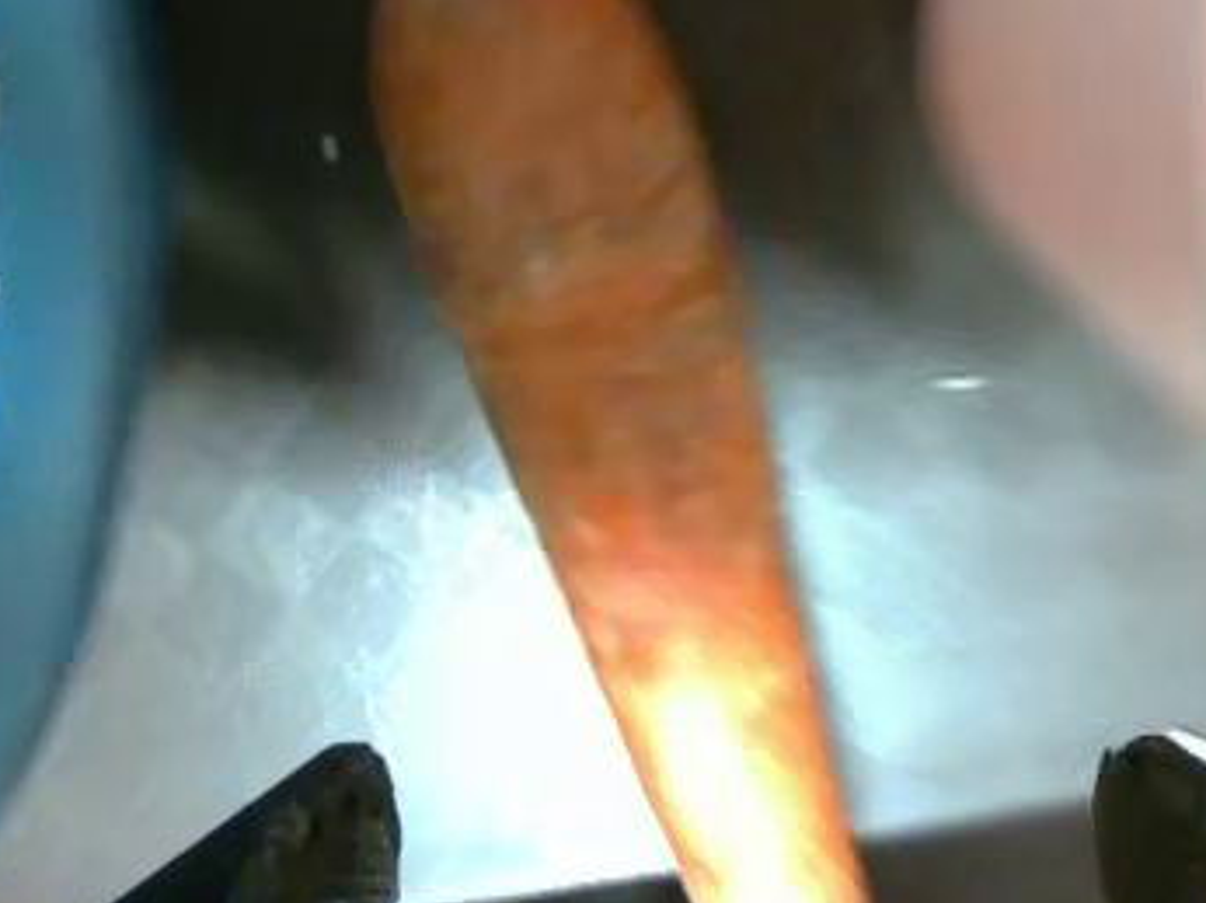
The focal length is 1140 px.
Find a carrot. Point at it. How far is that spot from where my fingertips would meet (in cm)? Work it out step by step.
Where the fingertips would meet: pixel (740, 800), depth ≈ 9.5 cm
Carrot: pixel (538, 123), depth ≈ 9.7 cm
Forward = object depth − fingertip depth = 9.7 − 9.5 = 0.2 cm
Right of the fingertips ≈ -1.7 cm
Down from the fingertips ≈ -5.7 cm
Straight-line distance = √(forward² + right² + down²) = √(0.2² + (-1.7)² + (-5.7)²) = 6.0 cm
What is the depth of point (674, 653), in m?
0.12
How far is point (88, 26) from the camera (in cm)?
11.0
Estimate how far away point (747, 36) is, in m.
0.12
